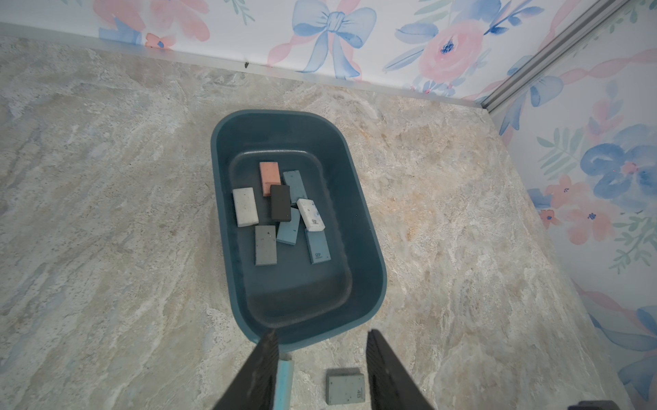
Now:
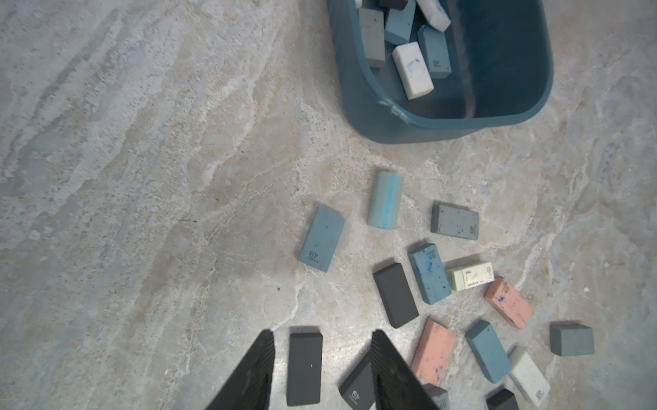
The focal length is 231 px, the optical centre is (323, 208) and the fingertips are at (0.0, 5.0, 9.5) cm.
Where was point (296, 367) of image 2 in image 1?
out of view
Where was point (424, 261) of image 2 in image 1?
out of view
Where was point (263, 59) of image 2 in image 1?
[176, 277]
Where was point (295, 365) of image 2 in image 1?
out of view
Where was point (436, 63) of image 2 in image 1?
[318, 255]
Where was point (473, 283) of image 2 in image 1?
out of view
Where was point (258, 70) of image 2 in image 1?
[170, 288]
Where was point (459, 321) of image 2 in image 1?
out of view
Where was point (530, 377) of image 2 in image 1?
out of view
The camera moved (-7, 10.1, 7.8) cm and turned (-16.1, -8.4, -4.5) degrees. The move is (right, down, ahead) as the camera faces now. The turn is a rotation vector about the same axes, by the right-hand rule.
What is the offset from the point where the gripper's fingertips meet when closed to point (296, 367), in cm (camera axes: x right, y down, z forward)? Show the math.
Same point in image 1: out of view, so can't triangulate
Depth ≈ 16.9 cm
Right of the camera ≈ -2.0 cm
Down from the camera ≈ 11.0 cm
Offset = (right, down, depth) - fingertips = (-2.0, 11.0, 16.9) - (0.0, 5.0, 9.5) = (-2.0, 6.0, 7.4) cm
Between the fingers? no
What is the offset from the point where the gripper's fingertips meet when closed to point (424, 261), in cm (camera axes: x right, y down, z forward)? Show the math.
Same point in image 1: out of view, so can't triangulate
Depth ≈ 19.9 cm
Right of the camera ≈ 8.7 cm
Down from the camera ≈ 4.3 cm
Offset = (right, down, depth) - fingertips = (8.7, 4.3, 19.9) - (0.0, 5.0, 9.5) = (8.7, -0.7, 10.4) cm
Between the fingers? no
